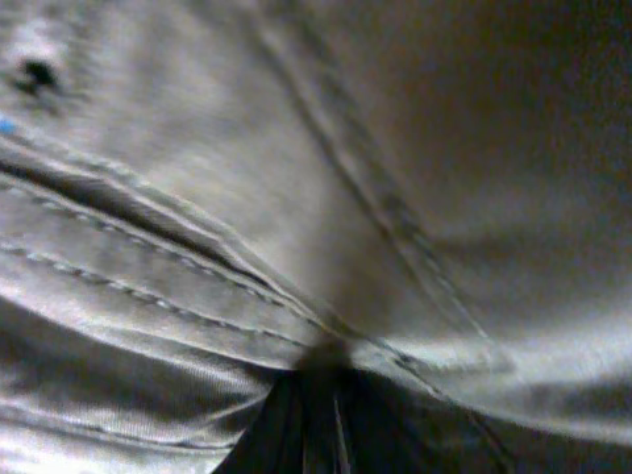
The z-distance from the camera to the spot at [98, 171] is 77 millimeters.
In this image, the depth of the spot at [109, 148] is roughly 73 millimeters.
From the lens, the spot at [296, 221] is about 78 millimeters away.
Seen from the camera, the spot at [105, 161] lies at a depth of 75 millimeters.
